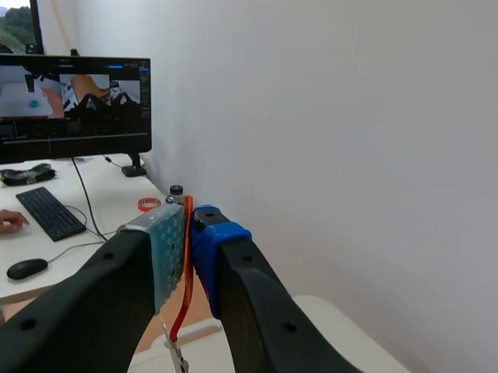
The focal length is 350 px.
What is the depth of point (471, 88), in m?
0.51
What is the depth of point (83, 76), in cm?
125.2
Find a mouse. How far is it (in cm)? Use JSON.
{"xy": [25, 269], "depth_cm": 97.5}
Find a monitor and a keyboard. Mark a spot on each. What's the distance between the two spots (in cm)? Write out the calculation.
Monitor: pixel (41, 106), depth ≈ 123.7 cm
Keyboard: pixel (60, 224), depth ≈ 121.0 cm
Offset in the image plane ≈ 43.5 cm
Depth offset = 123.7 - 121.0 = 2.7 cm
Total distance = √(offset in the image plane² + depth offset²) = √(43.5² + 2.7²) = 43.6 cm
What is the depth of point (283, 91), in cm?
85.1
